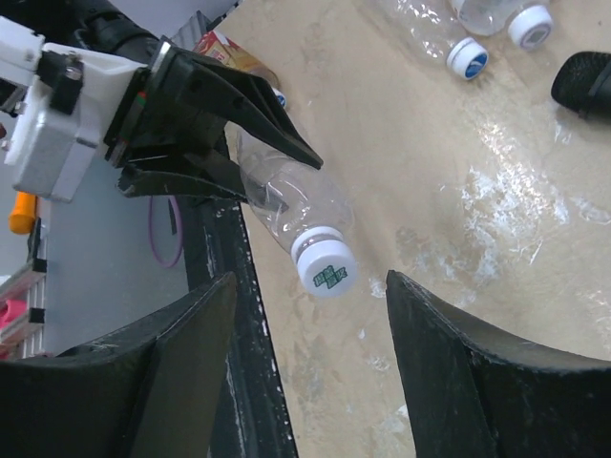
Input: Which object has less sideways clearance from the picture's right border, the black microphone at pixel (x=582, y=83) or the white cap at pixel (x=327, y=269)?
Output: the black microphone
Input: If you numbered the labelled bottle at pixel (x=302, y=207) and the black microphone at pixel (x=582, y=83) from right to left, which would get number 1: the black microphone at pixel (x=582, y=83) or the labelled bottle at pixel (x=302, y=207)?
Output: the black microphone
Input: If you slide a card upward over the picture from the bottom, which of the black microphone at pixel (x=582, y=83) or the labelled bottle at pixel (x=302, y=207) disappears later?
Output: the black microphone
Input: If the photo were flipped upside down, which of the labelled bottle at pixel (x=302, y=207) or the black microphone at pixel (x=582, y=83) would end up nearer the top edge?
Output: the labelled bottle
